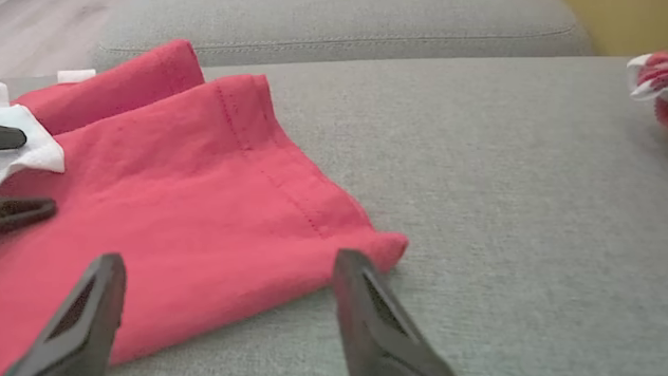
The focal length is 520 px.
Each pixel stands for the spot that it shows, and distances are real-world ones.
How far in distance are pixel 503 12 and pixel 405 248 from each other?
450 millimetres

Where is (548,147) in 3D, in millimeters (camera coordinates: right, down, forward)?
(99, -19, 273)

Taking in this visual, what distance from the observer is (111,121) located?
235mm

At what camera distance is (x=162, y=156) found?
231 millimetres

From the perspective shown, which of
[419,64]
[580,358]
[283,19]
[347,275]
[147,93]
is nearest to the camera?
[347,275]

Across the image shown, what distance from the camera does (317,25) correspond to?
0.555 metres

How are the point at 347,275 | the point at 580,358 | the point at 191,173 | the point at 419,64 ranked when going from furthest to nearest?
1. the point at 419,64
2. the point at 191,173
3. the point at 580,358
4. the point at 347,275

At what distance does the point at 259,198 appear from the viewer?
216mm

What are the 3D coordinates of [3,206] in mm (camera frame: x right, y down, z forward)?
(-134, 7, 191)

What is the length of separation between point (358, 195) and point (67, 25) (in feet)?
5.975

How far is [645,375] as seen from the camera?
6.58 inches

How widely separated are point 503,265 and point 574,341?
0.115 ft

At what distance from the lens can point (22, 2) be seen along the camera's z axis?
193.6cm

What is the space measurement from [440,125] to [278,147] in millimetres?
89

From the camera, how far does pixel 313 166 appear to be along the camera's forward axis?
23.7 cm

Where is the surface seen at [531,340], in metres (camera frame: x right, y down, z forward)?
(0.060, 0.048, 0.173)

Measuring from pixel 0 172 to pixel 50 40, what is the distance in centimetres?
162.4

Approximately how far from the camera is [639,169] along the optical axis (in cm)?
26.1

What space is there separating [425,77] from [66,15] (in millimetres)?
1835

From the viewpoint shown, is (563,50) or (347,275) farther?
(563,50)

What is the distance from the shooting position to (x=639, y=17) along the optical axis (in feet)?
1.870

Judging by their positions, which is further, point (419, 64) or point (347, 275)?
point (419, 64)

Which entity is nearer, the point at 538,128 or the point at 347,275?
the point at 347,275
